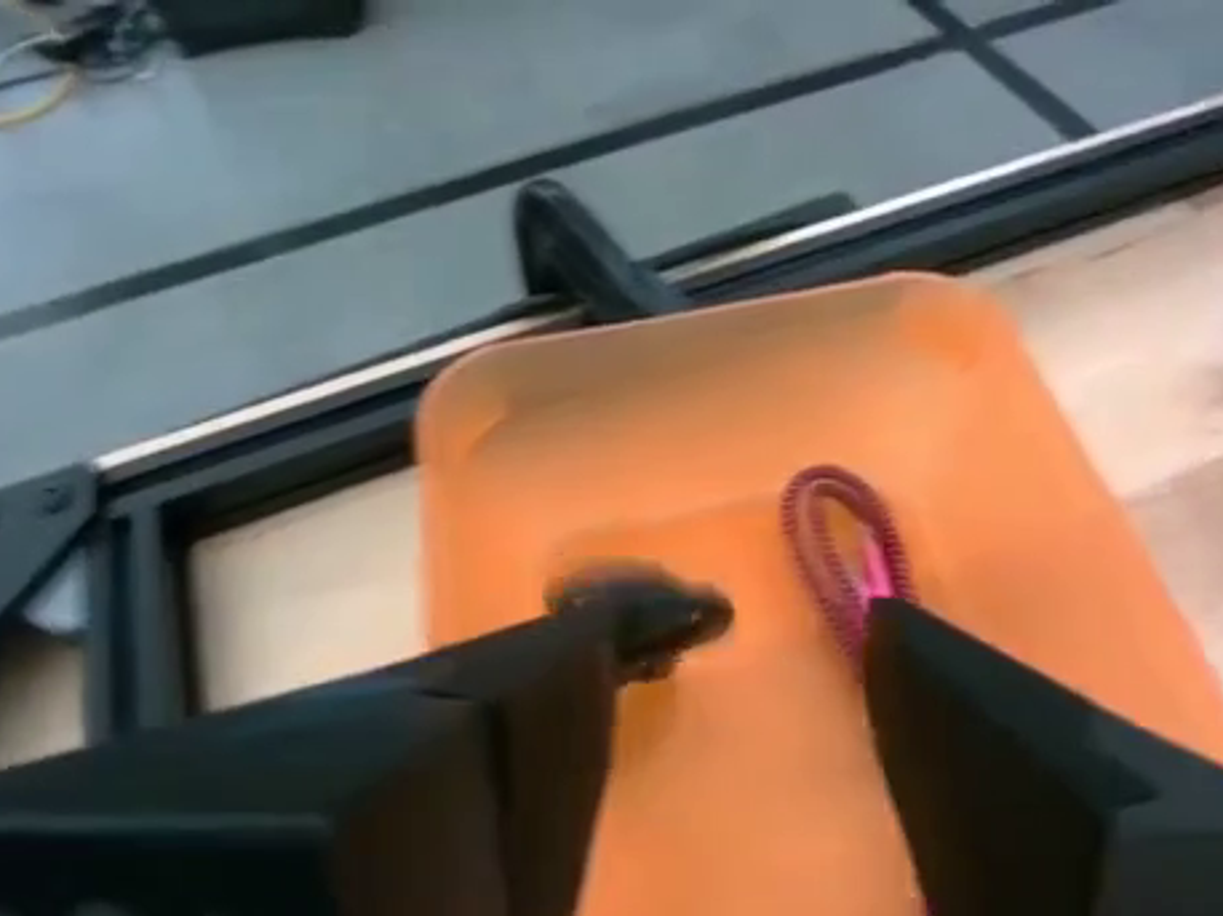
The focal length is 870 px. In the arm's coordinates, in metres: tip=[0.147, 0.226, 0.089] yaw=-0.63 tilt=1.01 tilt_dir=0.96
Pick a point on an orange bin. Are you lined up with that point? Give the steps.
Orange bin: at (615, 441)
Where the gripper would land if lowered straight down: (724, 862)
Gap right in the image ≈ -0.023 m
Gap up in the image ≈ 0.097 m
Image right, in the arm's axes = (cos(yaw), sin(yaw)) = (cos(-0.63), sin(-0.63)) = (0.808, -0.589)
Image up, in the arm's axes = (-sin(yaw), cos(yaw)) = (0.589, 0.808)
Move = gap right × image right + gap up × image up = -0.023 × (0.808, -0.589) + 0.097 × (0.589, 0.808) = (0.039, 0.092) m
New position = tip + move = (0.147, 0.226) + (0.039, 0.092) = (0.186, 0.318) m
Distance to move = √(0.039² + 0.092²) = 0.100 m
Lined up (within 0.02 m)? 0.100 ≥ 0.02, so no
